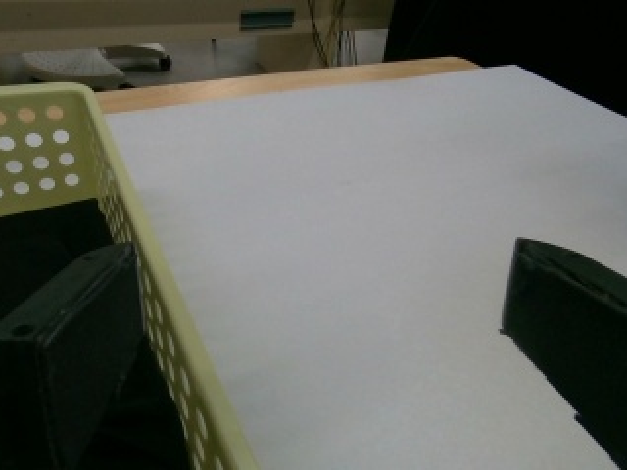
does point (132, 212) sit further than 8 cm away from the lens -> Yep.
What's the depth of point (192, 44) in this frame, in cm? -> 214.0 cm.
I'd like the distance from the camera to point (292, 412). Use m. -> Roughly 0.203 m.
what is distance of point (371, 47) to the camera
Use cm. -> It's about 176.5 cm away.
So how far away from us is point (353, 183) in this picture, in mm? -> Close to 357 mm.
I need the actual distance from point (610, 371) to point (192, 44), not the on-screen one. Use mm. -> approx 2396 mm
